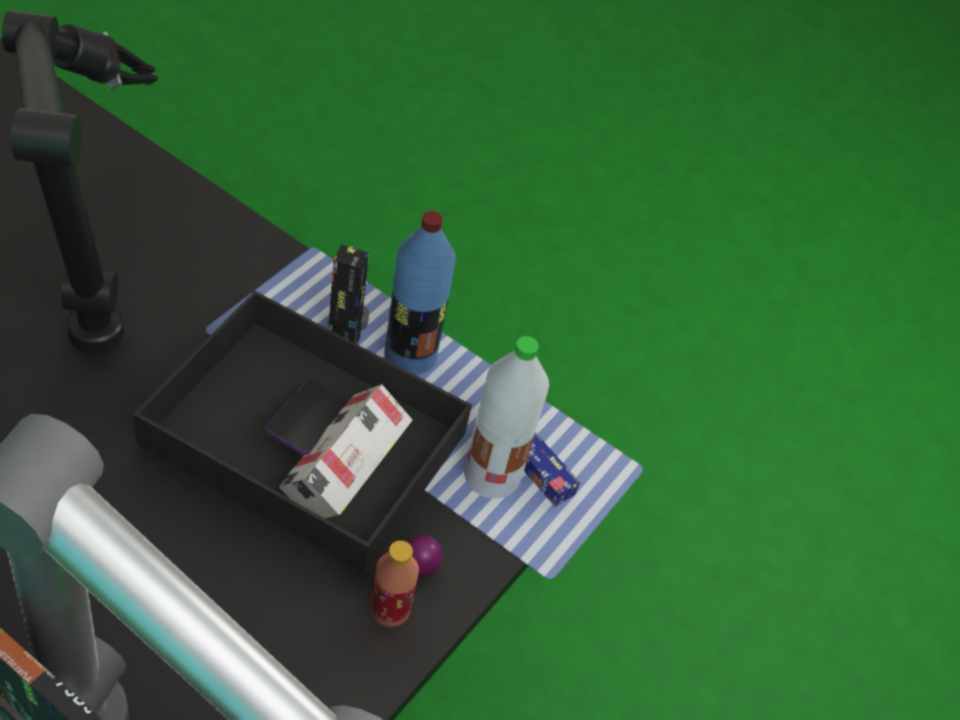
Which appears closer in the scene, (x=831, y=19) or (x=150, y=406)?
(x=150, y=406)

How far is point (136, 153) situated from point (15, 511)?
1.28 metres

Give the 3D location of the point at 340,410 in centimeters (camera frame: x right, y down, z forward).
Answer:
(-21.4, 7.8, 186.7)

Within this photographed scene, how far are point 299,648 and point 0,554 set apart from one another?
0.43 meters

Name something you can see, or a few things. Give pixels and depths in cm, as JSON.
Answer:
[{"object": "phone", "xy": [305, 417], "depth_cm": 182.1}]

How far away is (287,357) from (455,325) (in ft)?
3.63

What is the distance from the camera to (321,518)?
1.69 metres

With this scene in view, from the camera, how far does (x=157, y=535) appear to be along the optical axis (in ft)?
5.66

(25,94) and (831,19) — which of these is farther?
(831,19)

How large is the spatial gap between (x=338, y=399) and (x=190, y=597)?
78.4 centimetres

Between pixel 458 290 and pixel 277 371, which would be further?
pixel 458 290

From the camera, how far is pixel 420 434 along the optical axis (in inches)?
74.68

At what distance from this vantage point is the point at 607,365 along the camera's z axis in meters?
3.02

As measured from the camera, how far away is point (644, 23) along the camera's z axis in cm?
399.3

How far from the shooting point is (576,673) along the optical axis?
2478 mm

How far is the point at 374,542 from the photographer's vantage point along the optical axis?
169.4cm

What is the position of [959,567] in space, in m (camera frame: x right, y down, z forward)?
(1.099, 0.475, 2.786)

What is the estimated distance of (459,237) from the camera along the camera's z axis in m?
3.23
